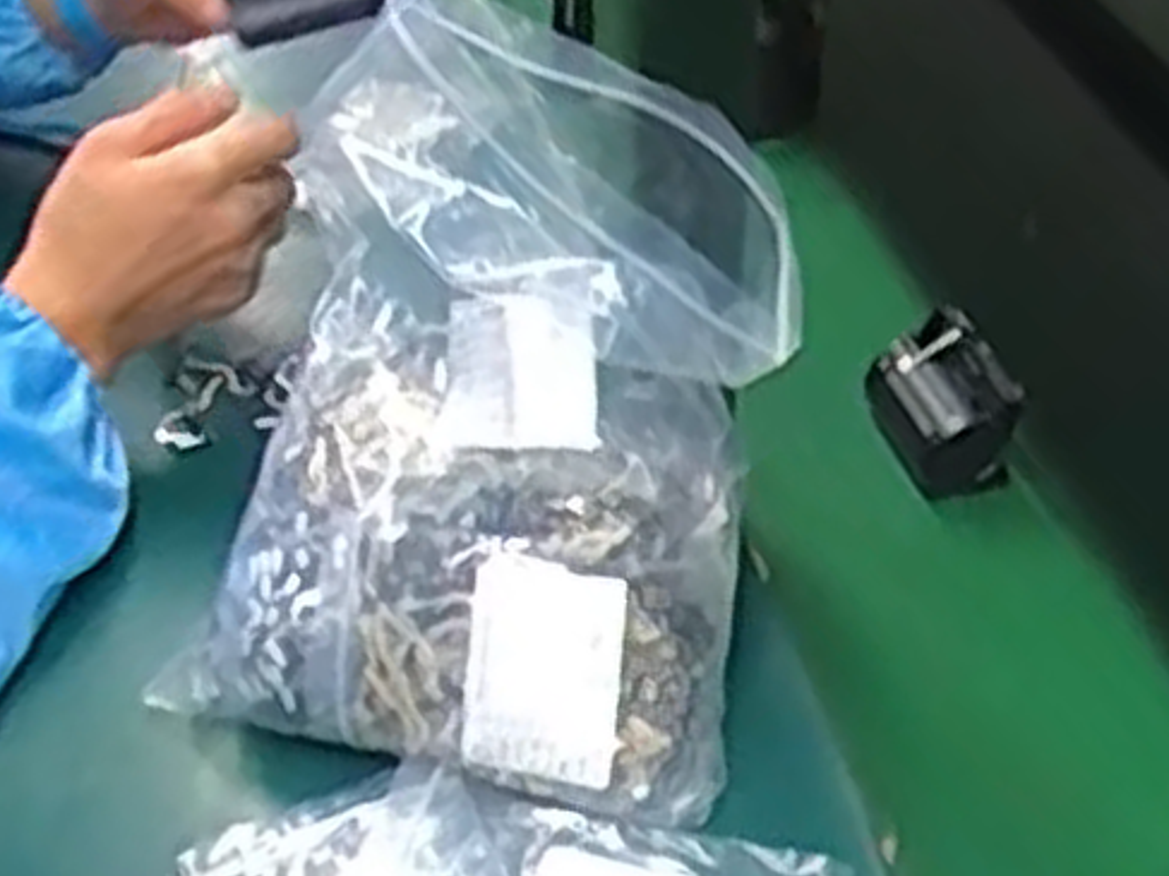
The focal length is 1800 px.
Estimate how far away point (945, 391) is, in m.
0.72
